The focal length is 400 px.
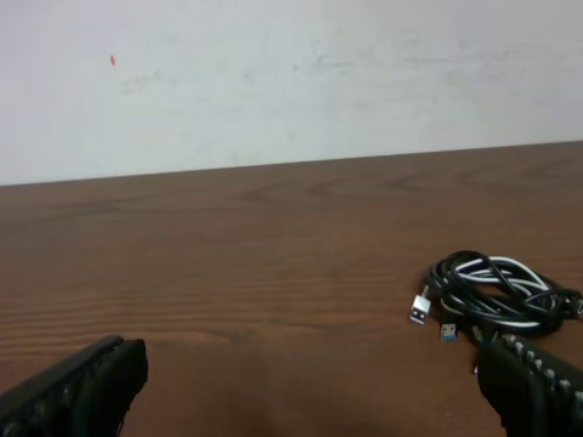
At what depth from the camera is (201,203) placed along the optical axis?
53.2cm

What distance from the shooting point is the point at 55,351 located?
330 millimetres

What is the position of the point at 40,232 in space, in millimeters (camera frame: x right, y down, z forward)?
(-306, 17, 499)

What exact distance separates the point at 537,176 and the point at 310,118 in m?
0.332

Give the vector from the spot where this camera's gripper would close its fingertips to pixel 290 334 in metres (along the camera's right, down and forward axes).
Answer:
(-0.005, 0.061, 0.229)

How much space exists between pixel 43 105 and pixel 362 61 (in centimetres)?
45.3

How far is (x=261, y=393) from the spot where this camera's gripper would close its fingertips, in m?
0.206

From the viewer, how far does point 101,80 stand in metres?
0.556

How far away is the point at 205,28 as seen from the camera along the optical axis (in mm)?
527

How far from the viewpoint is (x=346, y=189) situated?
531 millimetres

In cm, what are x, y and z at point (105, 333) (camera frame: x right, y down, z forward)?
(-15.8, 9.8, 34.4)

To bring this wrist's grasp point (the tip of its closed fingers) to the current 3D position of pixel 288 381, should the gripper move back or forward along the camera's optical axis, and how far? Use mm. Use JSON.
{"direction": "forward", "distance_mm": 190}

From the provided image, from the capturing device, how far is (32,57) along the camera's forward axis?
540 mm

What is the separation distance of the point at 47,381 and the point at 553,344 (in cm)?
33.3

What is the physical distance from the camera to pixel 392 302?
1.126 feet

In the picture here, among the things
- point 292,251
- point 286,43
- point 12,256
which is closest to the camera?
point 292,251

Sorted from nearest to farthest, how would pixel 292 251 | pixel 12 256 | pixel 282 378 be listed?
pixel 282 378 < pixel 292 251 < pixel 12 256

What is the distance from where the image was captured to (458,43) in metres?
0.542

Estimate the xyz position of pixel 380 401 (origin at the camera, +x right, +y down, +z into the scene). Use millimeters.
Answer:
(61, 125, 265)

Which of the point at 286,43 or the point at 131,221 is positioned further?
the point at 286,43

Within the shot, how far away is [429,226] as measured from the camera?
17.33 inches

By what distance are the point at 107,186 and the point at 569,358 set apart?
0.596 meters

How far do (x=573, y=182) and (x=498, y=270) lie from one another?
0.902ft

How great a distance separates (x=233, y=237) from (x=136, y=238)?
0.115 metres

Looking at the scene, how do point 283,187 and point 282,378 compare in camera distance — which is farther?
point 283,187

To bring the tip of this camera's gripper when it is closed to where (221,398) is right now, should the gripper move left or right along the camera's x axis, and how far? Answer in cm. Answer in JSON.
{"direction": "left", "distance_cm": 5.3}

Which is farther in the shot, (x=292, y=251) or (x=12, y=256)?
(x=12, y=256)
